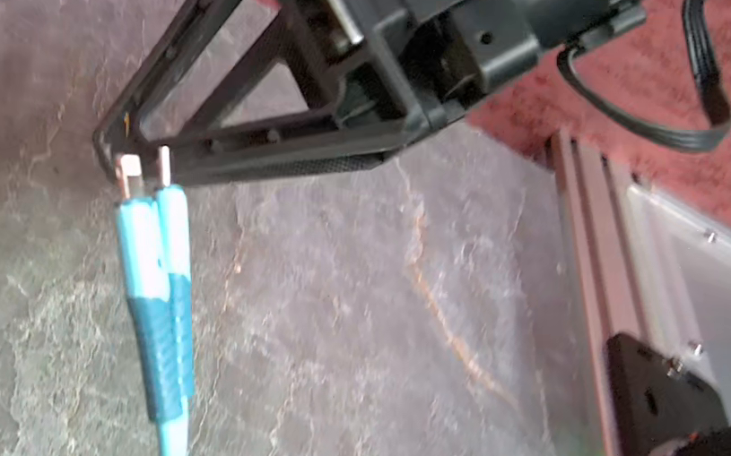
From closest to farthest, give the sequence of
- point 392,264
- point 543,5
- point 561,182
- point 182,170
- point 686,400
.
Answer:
point 182,170
point 543,5
point 392,264
point 686,400
point 561,182

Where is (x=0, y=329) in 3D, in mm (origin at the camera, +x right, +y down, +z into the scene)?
(-148, 41, 222)

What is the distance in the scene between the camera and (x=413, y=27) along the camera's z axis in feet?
0.47

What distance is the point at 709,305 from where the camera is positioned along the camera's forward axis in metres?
0.55

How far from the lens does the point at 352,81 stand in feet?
0.47

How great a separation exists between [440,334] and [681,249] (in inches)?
11.55

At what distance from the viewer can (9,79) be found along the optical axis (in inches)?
11.68

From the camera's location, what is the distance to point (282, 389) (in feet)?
0.95

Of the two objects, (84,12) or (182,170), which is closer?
(182,170)

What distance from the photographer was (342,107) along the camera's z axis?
0.462 feet

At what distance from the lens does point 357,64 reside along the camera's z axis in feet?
0.45

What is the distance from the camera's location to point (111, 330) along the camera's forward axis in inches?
9.98

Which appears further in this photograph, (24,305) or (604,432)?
(604,432)

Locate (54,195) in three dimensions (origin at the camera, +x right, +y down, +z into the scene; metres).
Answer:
(-0.153, -0.014, 0.273)

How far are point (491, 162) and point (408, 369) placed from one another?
22.7cm

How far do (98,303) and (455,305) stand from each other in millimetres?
216

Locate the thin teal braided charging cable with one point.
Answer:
(161, 330)

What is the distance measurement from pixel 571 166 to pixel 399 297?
0.27 metres
